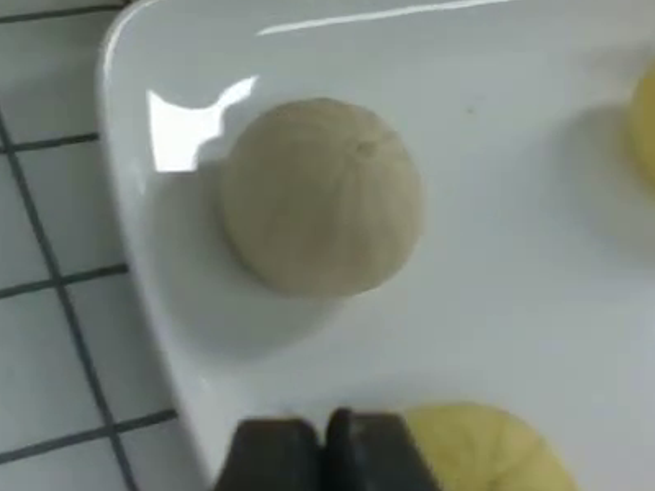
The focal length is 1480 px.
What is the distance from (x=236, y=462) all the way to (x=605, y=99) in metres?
0.36

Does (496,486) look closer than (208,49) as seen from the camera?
Yes

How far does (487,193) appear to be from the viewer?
1.357ft

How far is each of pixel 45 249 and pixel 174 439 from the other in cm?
5.9

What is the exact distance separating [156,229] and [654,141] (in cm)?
14.7

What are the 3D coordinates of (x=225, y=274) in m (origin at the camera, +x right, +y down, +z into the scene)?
(-0.026, 0.007, 0.373)

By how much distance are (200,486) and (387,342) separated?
0.200 feet

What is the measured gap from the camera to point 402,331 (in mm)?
381

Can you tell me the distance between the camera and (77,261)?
1.222ft

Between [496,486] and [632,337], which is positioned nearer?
[496,486]

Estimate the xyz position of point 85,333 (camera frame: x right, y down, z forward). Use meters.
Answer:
(-0.059, 0.022, 0.363)

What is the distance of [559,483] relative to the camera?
333 mm

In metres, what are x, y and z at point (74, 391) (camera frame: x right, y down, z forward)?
(-0.061, 0.035, 0.355)

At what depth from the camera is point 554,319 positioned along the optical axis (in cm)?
40.0

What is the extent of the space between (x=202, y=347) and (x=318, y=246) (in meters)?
0.04

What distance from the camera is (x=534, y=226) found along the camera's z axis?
0.41 metres

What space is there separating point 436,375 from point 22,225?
0.367 feet

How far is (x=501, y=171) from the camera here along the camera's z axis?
42.0 cm

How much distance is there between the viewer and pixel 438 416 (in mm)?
342

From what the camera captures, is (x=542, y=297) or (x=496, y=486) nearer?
(x=496, y=486)

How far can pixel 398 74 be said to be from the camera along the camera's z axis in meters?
0.42
